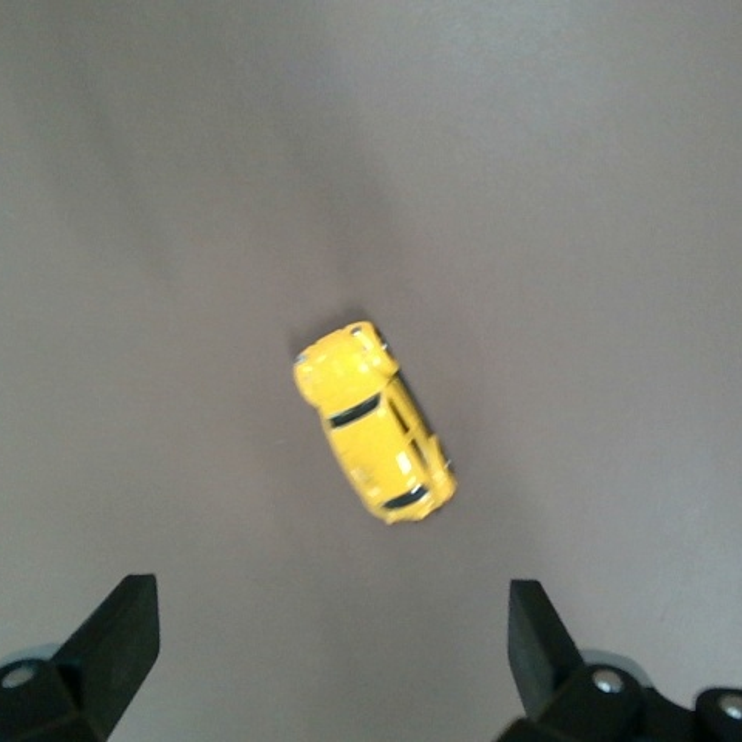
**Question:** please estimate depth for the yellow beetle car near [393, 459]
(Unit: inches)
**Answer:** 10.9 in

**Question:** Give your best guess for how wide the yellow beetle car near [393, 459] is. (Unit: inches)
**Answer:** 1.7 in

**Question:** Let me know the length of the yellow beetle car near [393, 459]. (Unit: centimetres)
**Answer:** 10.0 cm

